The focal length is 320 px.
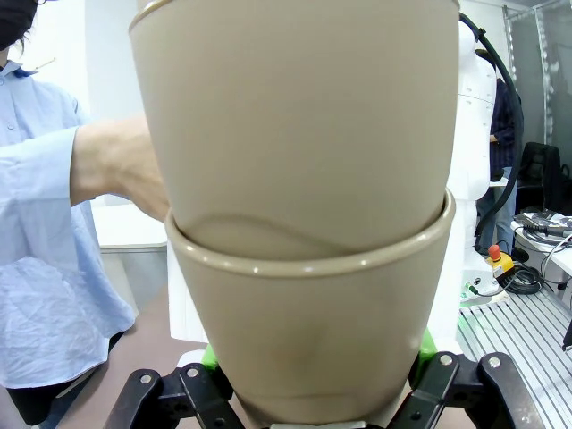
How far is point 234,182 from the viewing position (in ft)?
0.20

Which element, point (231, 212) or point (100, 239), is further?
point (100, 239)

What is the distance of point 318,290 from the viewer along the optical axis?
0.214ft

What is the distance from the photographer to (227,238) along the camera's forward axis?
68 millimetres

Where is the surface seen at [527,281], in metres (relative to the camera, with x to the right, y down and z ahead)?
(0.746, 0.189, 0.799)

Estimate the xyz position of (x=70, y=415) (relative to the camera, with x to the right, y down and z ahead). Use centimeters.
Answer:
(-33.8, 30.3, 35.8)

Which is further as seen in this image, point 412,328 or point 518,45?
point 518,45

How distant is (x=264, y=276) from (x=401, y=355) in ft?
0.17

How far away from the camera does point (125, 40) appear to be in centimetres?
186.8

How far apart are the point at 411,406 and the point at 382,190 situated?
0.06 metres

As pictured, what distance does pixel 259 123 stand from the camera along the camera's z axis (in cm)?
5.5

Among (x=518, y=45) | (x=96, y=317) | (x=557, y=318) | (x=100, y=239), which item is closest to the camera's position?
(x=96, y=317)

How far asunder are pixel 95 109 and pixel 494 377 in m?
2.13

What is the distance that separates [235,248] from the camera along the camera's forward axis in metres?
0.07

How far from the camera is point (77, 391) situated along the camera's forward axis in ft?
1.45

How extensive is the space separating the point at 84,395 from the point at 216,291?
0.53 meters

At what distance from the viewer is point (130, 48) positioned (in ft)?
6.39

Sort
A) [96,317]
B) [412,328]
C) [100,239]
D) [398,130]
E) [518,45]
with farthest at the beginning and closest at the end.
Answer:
[518,45]
[100,239]
[96,317]
[412,328]
[398,130]

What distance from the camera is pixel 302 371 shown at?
0.256 ft

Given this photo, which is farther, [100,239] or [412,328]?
[100,239]

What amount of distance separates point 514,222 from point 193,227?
1.32 metres

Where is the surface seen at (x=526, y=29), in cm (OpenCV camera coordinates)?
(245.8, -196.0, 223.0)

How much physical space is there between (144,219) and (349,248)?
1.49 m
